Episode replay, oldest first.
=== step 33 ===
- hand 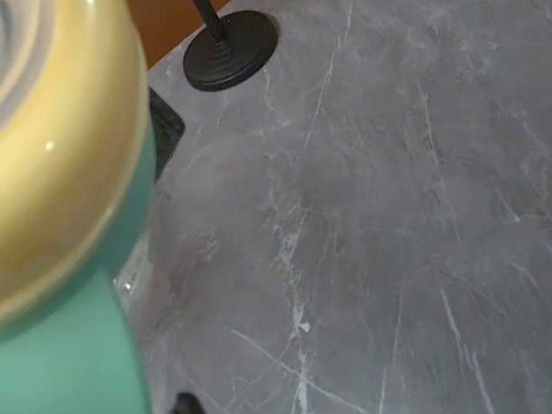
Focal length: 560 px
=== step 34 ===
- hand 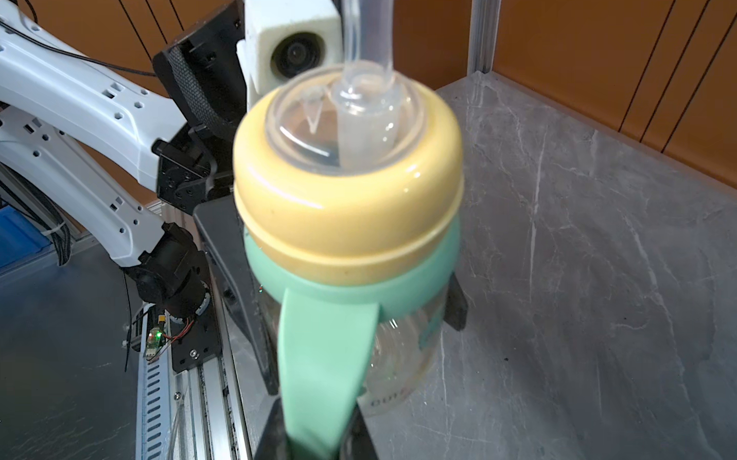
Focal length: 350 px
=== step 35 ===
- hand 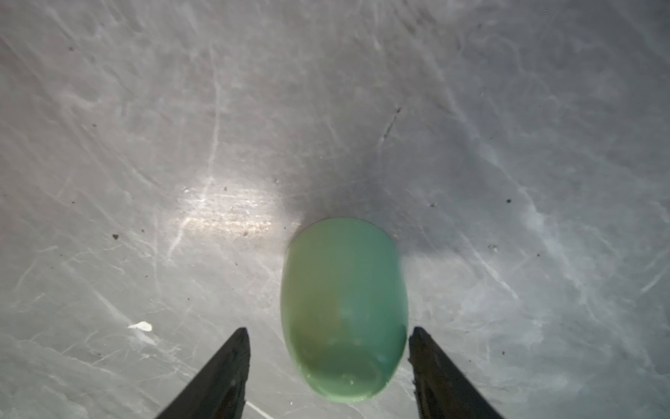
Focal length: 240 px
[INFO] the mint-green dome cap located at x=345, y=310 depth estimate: 0.089 meters
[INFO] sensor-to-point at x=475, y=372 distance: 0.160 meters
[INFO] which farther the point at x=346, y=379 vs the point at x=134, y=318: the point at x=134, y=318
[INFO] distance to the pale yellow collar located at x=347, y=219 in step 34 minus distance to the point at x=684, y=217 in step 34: -0.466 meters
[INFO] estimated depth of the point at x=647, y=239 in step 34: 0.518 meters
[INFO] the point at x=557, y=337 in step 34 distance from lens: 0.445 meters
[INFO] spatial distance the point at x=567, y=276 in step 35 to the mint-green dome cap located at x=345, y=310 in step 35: 0.126 meters
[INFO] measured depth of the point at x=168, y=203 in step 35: 0.114 meters
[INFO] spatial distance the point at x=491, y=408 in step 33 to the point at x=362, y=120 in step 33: 0.233 meters
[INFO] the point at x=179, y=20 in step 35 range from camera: 0.087 meters
